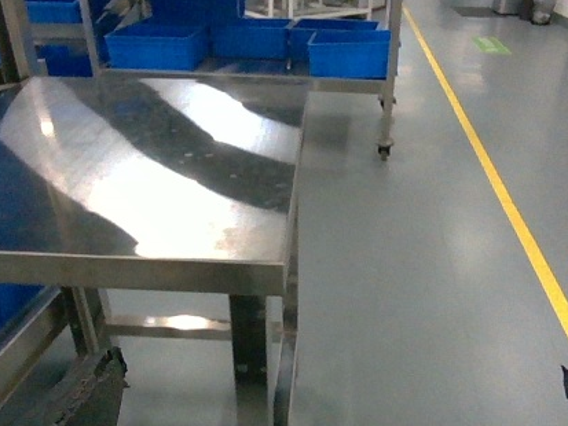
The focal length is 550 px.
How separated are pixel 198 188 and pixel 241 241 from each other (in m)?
0.13

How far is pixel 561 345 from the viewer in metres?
1.56

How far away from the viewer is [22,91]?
100.3cm

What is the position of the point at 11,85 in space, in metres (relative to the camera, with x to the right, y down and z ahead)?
(-0.503, -0.235, 1.033)

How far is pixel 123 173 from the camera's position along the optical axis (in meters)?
0.69

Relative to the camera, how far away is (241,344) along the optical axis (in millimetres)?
564

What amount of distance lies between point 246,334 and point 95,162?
0.32 meters

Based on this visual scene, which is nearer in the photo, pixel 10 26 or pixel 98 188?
pixel 98 188

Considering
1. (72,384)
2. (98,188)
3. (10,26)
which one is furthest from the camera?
(10,26)

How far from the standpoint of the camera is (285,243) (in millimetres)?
536

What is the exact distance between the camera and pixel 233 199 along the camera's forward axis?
0.62 m

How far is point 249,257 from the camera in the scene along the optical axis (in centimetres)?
51.5

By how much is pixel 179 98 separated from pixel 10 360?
65.4 cm

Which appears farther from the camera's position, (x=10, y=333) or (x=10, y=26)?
(x=10, y=333)

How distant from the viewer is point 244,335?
0.56m

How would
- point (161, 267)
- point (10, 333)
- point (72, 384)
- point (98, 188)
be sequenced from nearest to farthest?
point (72, 384) < point (161, 267) < point (98, 188) < point (10, 333)

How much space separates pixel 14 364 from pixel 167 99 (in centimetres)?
65.1

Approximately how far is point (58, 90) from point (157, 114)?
248mm

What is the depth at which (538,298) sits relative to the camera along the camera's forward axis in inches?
69.21

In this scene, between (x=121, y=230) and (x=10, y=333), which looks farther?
(x=10, y=333)

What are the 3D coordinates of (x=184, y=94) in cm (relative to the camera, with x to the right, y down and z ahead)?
(-17.8, -21.2, 100.0)

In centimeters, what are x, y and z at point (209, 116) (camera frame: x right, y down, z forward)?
(-11.9, -15.4, 89.0)

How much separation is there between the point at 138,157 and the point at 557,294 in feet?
5.04
